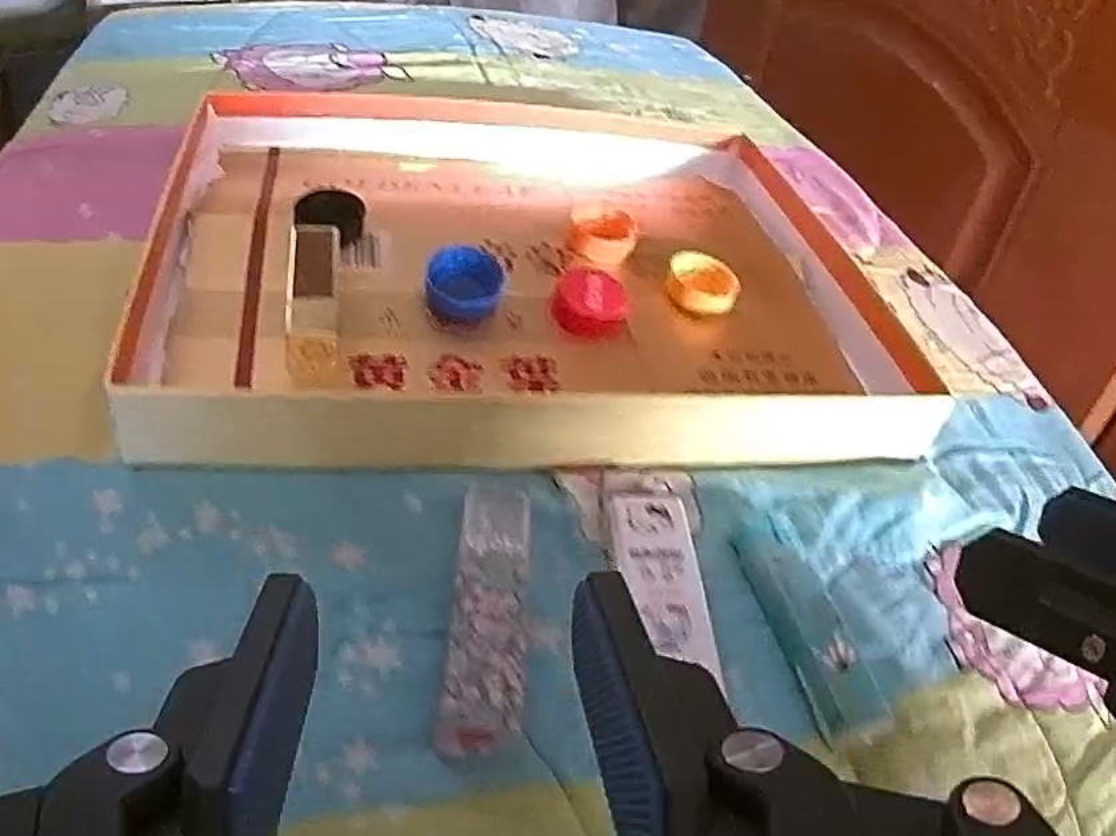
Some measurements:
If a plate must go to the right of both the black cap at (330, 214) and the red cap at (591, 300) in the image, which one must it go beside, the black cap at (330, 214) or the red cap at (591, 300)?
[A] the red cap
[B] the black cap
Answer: A
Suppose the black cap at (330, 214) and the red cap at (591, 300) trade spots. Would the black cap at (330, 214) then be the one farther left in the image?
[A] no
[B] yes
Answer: A
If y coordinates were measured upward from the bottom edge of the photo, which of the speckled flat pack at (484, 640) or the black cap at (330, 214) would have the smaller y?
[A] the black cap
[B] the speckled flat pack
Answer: B
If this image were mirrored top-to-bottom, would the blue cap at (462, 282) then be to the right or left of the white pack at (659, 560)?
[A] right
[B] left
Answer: B
